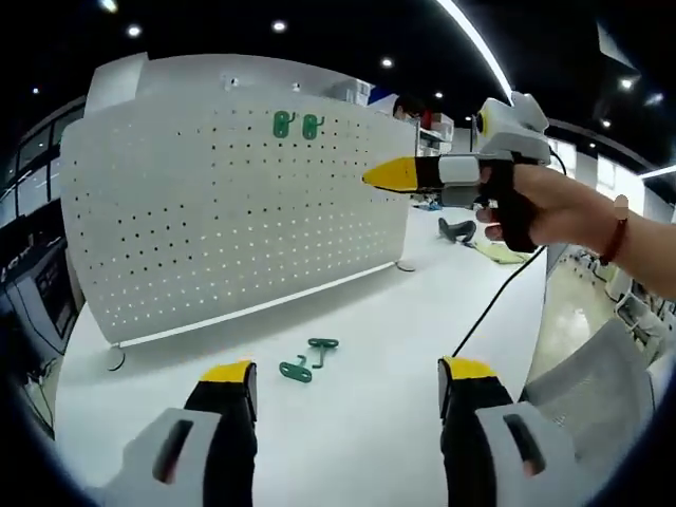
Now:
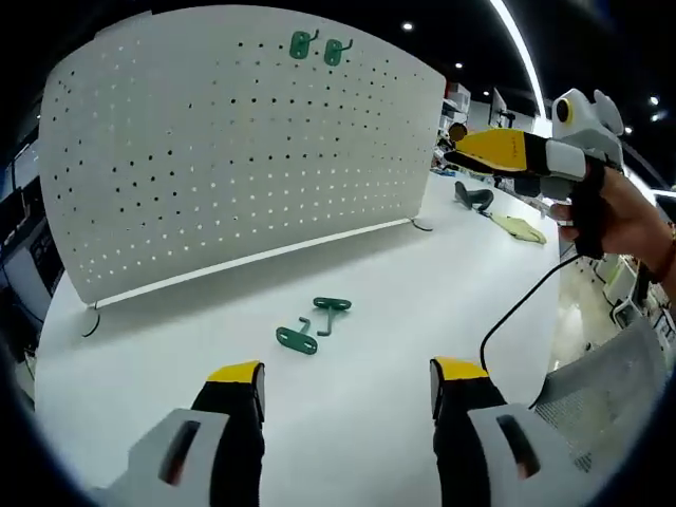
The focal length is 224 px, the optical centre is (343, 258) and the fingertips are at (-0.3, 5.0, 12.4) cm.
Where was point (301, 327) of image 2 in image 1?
[299, 362]
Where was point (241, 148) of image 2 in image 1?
[239, 203]
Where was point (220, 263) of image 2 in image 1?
[228, 313]
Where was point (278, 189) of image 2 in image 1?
[273, 236]
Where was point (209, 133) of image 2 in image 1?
[208, 193]
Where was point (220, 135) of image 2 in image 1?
[219, 194]
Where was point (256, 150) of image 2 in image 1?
[253, 205]
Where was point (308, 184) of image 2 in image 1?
[299, 231]
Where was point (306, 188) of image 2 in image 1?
[297, 234]
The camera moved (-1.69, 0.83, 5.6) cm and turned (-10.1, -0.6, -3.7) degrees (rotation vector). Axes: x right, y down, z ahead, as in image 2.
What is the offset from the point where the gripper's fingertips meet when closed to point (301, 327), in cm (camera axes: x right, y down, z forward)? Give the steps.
Match in image 1: (299, 362)
Lens distortion: too large to triangulate
Depth by eye ≈ 23.7 cm
Right of the camera ≈ -4.7 cm
Down from the camera ≈ 7.7 cm
From the fingertips = (right, down, depth) - fingertips = (-4.7, 7.7, 23.7) - (-0.3, 5.0, 12.4) = (-4.4, 2.7, 11.3) cm
If I closed now, would that point be between the fingertips? no
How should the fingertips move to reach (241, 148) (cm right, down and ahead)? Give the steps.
Match in image 1: (239, 203)
Lens distortion: too large to triangulate
Depth by eye ≈ 22.8 cm
Right of the camera ≈ -12.5 cm
Down from the camera ≈ -13.4 cm
From the fingertips = (right, down, depth) - fingertips = (-12.5, -13.4, 22.8) - (-0.3, 5.0, 12.4) = (-12.2, -18.4, 10.4) cm
If I closed now, would that point be between the fingertips? no
